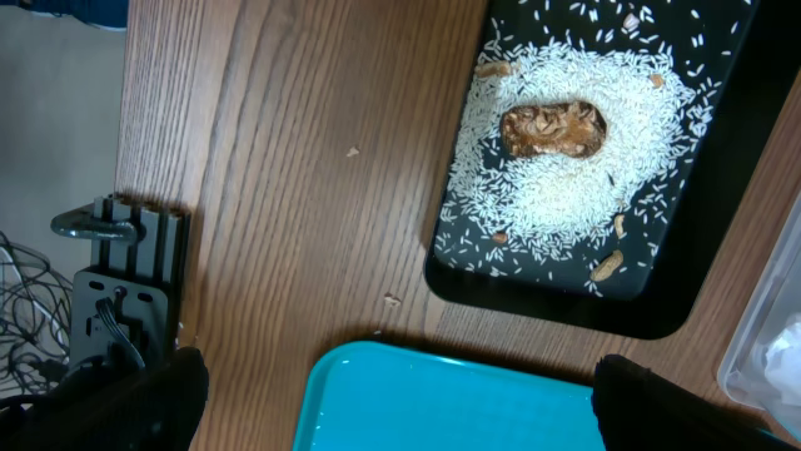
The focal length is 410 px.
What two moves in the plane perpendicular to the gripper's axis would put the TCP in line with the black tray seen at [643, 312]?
Right by 18.3 cm / down by 12.0 cm

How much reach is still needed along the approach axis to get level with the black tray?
17.5 cm

